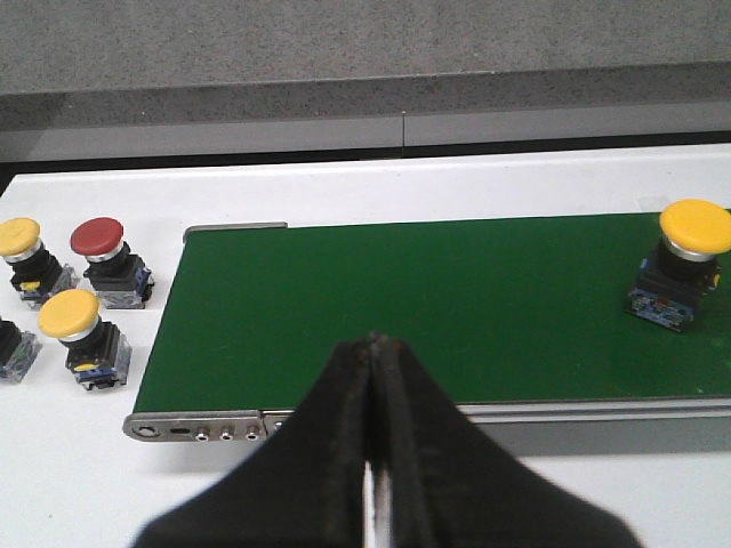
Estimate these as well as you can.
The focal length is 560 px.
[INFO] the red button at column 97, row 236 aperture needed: 3.5 cm
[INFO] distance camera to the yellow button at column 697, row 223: 32.4 cm
